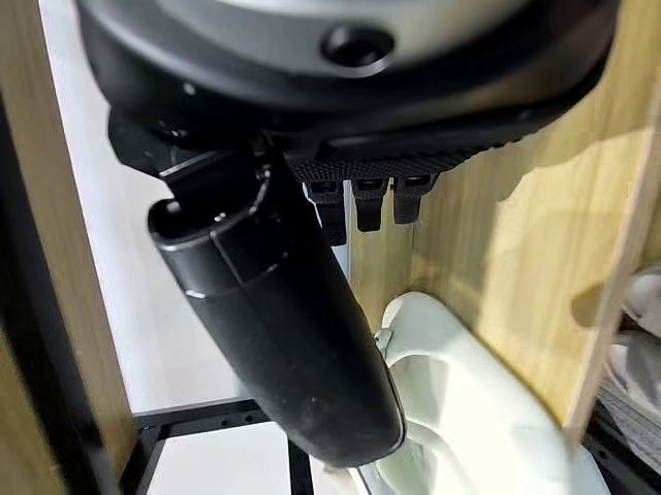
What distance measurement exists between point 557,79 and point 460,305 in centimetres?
21.5

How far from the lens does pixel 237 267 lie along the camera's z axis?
54 mm

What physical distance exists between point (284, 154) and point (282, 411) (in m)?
0.057

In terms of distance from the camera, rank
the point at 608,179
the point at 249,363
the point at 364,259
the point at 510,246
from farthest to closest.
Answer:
1. the point at 364,259
2. the point at 510,246
3. the point at 608,179
4. the point at 249,363

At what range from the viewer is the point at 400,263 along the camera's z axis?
0.329m

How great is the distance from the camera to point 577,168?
135 mm

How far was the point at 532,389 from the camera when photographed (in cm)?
17.4

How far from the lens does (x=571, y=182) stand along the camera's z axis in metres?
0.139

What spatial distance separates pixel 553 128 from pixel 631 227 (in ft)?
0.177

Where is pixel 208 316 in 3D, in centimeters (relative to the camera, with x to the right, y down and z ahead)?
(-2.3, 1.2, 6.1)

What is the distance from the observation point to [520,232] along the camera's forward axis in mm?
174

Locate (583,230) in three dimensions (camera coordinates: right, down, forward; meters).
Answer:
(0.111, -0.011, 0.138)

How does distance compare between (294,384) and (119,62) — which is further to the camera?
(294,384)

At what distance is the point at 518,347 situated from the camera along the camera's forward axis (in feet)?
0.598

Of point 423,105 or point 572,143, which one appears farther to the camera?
point 572,143

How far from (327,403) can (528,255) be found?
149mm

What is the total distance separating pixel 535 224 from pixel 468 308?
0.295ft

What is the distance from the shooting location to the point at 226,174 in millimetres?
56

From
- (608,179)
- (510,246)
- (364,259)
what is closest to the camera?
(608,179)

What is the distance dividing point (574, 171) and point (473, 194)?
0.078 meters

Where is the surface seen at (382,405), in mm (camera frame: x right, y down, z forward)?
(14, 39, 81)

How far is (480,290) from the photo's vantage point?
0.705ft
